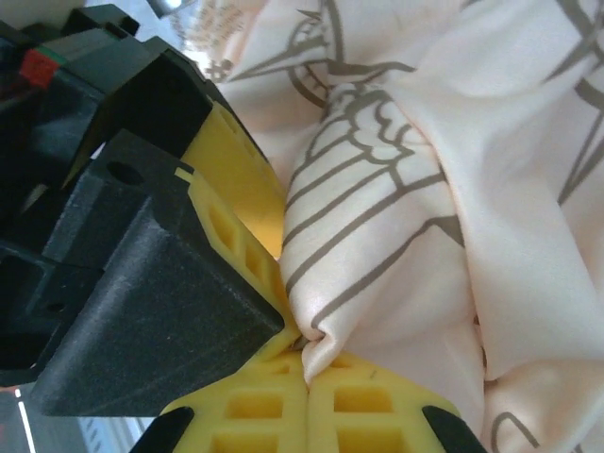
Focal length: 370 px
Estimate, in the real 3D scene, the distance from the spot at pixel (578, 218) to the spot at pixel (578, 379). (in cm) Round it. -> 5cm
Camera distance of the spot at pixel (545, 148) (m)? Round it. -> 0.11m
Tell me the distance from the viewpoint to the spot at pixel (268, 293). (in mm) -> 82mm
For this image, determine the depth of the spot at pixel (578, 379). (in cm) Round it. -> 10cm
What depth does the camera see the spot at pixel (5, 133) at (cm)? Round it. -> 6cm
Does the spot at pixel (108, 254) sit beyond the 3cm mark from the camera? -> yes
